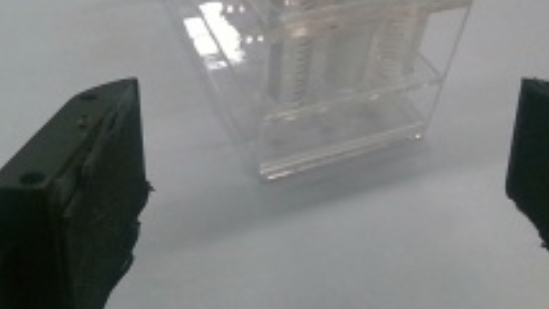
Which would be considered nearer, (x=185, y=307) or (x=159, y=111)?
(x=185, y=307)

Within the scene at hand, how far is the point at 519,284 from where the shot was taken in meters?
0.199

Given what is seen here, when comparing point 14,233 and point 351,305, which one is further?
point 351,305

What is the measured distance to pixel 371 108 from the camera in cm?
22.8

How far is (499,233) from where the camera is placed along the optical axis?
21.3 cm

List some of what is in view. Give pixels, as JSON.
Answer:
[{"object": "clear rack", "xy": [330, 70]}]

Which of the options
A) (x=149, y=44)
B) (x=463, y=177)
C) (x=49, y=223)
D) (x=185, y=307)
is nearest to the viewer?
(x=49, y=223)

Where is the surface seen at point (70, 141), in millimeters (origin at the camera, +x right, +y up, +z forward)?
(-28, 2, 76)

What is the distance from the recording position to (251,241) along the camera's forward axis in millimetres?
203

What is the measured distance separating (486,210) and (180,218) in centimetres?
11.8

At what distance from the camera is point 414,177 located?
0.229 metres

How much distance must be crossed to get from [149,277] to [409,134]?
4.85 inches

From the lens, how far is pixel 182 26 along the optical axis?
28.6 cm

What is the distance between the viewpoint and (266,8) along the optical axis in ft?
0.588

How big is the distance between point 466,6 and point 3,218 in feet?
0.571

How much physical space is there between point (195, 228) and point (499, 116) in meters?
0.150

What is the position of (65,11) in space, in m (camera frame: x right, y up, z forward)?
(-0.111, 0.076, 0.288)

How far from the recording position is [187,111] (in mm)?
245
